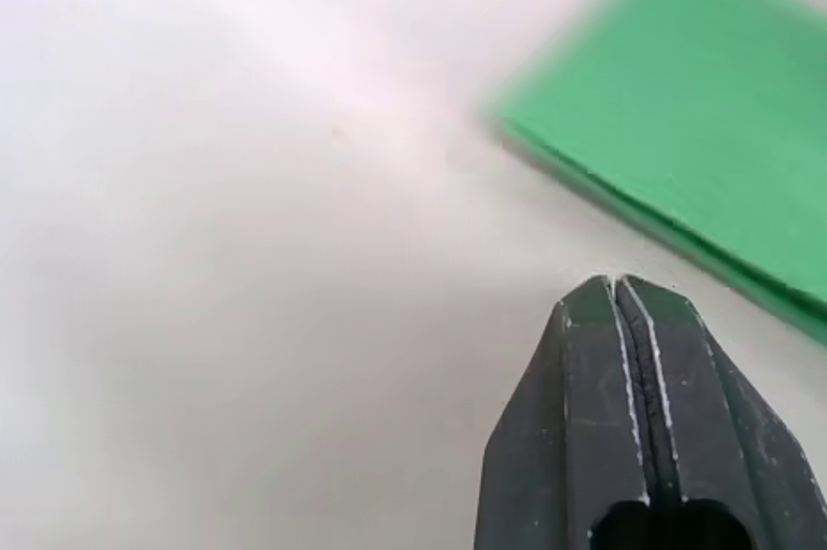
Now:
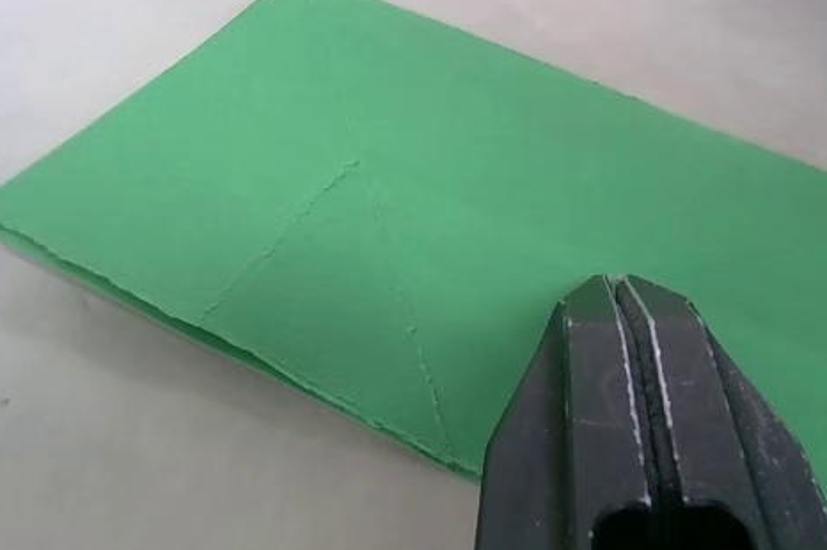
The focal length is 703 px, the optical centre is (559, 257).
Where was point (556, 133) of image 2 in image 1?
out of view
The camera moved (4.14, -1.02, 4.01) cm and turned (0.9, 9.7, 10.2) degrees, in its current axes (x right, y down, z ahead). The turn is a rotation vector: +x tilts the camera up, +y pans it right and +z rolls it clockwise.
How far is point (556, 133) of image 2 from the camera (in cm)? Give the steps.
Match in image 1: out of view, so can't triangulate
Depth ≈ 12.1 cm
